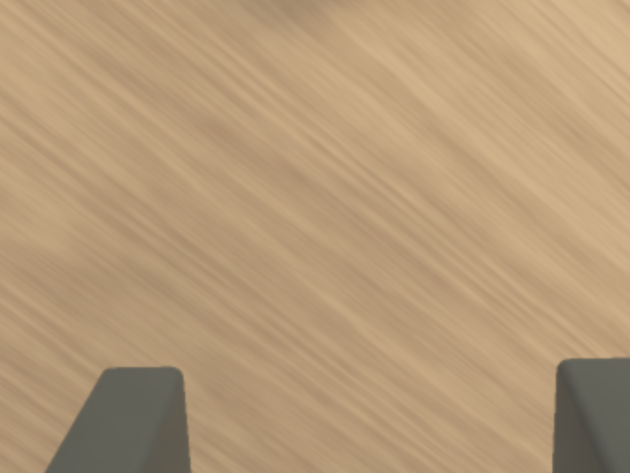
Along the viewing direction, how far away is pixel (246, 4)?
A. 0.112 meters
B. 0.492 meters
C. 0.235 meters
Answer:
C
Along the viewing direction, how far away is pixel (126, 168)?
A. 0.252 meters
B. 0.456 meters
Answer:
A
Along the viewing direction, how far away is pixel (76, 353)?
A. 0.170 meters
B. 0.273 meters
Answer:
B
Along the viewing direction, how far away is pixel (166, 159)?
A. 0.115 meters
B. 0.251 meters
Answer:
B
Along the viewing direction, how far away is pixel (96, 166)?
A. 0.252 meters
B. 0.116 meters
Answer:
A
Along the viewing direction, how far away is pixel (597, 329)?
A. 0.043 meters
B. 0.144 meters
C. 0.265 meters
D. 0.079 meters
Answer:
C
